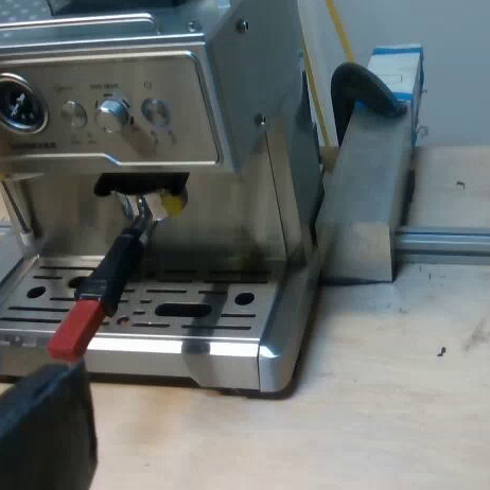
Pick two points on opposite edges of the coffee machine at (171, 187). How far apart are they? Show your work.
Real size ≈ 32.3 cm
Edges: (0, 187), (321, 187)
Apparent size = 321 - 0 = 321 px
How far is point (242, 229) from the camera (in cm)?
64.1
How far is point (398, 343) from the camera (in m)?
0.622
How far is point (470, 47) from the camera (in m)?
1.333
